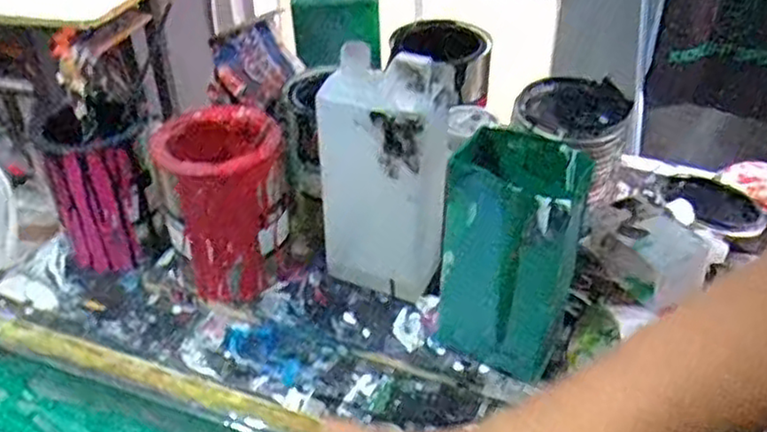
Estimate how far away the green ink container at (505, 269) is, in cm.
53.8
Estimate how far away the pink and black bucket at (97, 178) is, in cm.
68.5
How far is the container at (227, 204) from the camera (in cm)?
64.2
